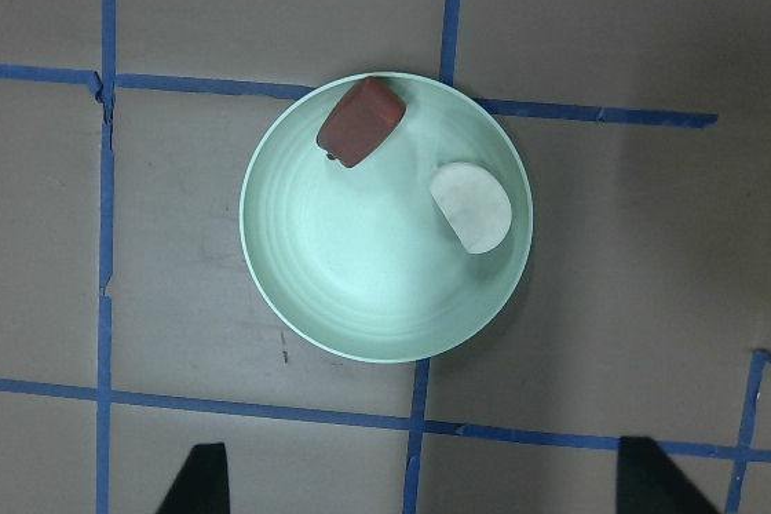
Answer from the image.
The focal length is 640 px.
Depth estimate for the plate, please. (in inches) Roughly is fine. 18in
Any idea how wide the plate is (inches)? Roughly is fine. 8in
